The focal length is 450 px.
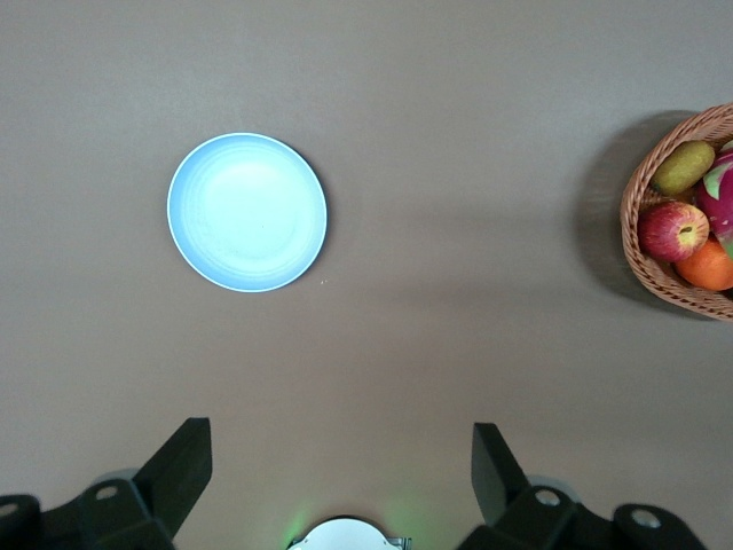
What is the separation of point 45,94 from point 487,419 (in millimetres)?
726

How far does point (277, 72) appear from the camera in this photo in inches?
21.00

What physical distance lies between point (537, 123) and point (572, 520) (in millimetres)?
543

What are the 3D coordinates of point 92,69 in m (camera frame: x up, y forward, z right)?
(0.254, 0.531, -0.335)

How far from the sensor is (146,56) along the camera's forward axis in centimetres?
52.7

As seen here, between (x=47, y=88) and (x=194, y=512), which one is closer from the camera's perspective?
(x=47, y=88)

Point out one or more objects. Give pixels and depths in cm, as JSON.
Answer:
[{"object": "blue plate", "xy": [249, 211], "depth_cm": 56.9}]

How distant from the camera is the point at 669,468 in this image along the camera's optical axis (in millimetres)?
678

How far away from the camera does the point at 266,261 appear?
0.583 meters

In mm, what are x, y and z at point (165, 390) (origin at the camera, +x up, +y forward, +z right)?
(-160, 640, -297)

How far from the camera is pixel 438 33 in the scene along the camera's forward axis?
1.721 feet

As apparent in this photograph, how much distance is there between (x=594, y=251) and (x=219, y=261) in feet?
1.641

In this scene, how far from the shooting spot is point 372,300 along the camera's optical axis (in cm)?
60.8

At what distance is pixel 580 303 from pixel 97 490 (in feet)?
2.036

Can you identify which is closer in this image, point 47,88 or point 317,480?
point 47,88

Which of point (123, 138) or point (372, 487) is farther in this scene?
point (372, 487)

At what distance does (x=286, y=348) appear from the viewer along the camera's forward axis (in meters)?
0.625

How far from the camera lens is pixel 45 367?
0.629 meters
